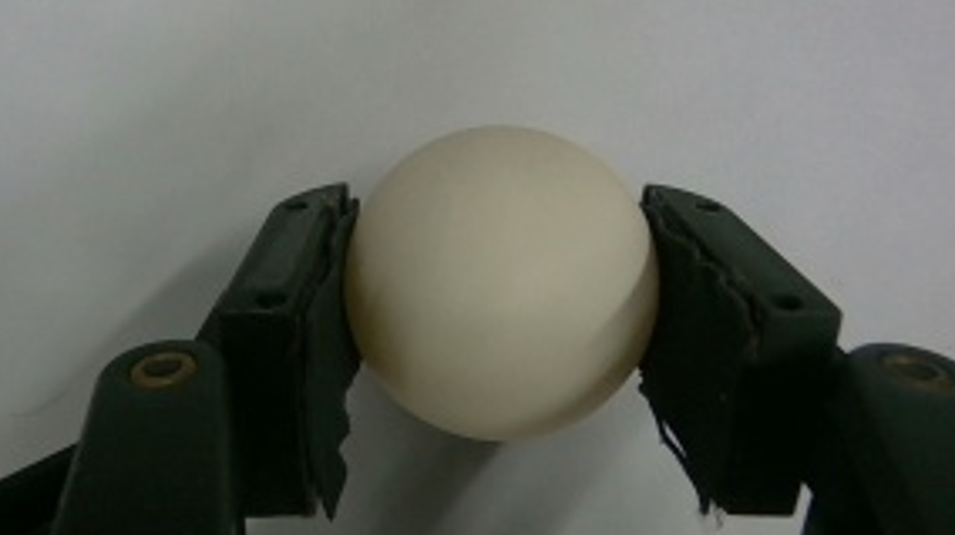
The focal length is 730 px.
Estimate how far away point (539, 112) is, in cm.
13.5
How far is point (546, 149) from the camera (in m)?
0.078
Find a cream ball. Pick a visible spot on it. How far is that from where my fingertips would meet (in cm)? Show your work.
Where the fingertips would meet: pixel (493, 264), depth: about 11.2 cm
Cream ball: pixel (499, 284), depth: about 6.9 cm
Ahead = object depth - fingertip depth = 6.9 - 11.2 = -4.3 cm
Right of the fingertips: about -0.4 cm
Down from the fingertips: about -0.1 cm
Distance = sqrt(ahead^2 + right^2 + down^2) = sqrt((-4.3)^2 + (-0.4)^2 + (-0.1)^2) = 4.3 cm
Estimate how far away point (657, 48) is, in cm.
14.1
